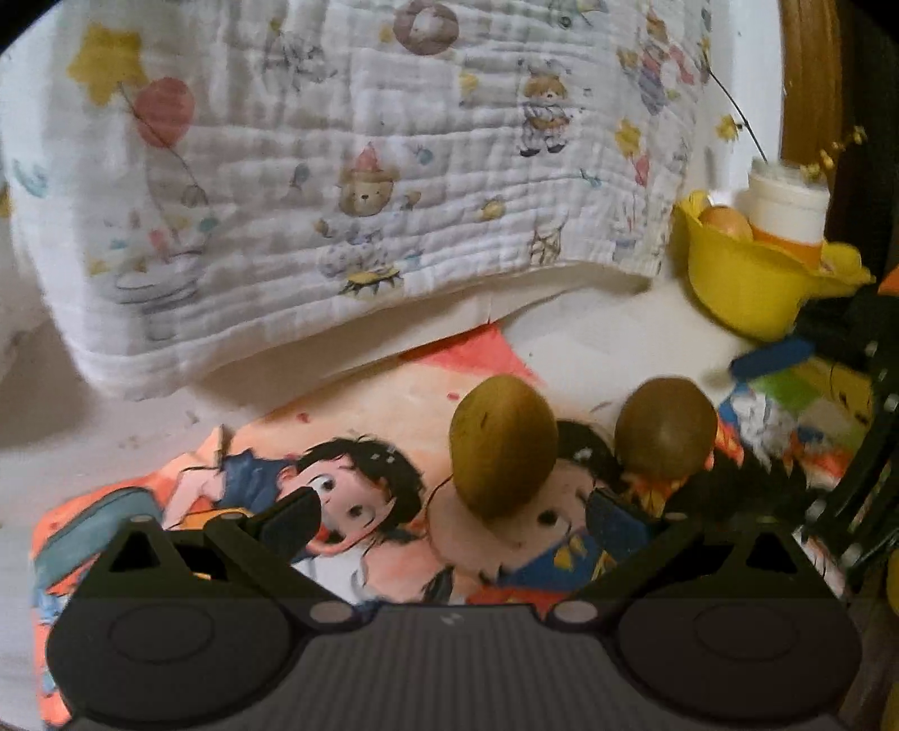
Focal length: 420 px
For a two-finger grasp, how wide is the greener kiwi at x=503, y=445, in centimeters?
6.0 centimeters.

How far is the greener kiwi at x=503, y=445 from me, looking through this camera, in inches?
7.1 inches.

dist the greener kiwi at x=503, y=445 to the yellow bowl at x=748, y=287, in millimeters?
262 millimeters.

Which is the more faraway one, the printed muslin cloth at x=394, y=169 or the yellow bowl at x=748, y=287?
The yellow bowl.

